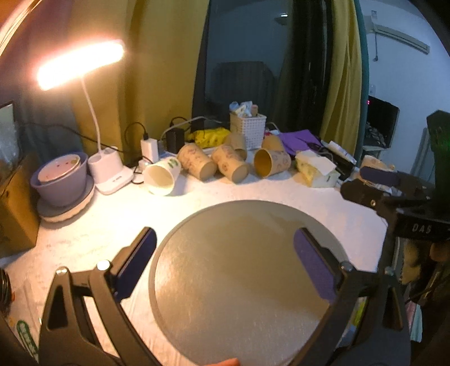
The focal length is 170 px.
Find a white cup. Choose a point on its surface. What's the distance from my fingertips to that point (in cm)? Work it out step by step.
Where the fingertips would meet: at (223, 227), depth ≈ 13.1 cm
White cup: at (160, 176), depth ≈ 34.0 cm
Forward = object depth - fingertip depth = 34.0 - 13.1 = 20.9 cm
Right of the fingertips ≈ -13.1 cm
Down from the fingertips ≈ -4.7 cm
Distance = √(forward² + right² + down²) = √(20.9² + (-13.1)² + (-4.7)²) = 25.1 cm
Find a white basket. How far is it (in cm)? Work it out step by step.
Position in the image: (252, 127)
Edges: (230, 130), (264, 132)
Size in pixels = √((264 - 230)² + (132 - 130)²) = 34 px
Real size ≈ 11.6 cm
Depth = focal length · real size / size in pixels = 170 · 11.6 / 34 = 58.0 cm
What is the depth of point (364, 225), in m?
0.280
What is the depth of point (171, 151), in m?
0.471
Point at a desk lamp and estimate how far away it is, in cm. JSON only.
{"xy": [110, 174], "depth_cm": 36.1}
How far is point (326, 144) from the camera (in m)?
0.561
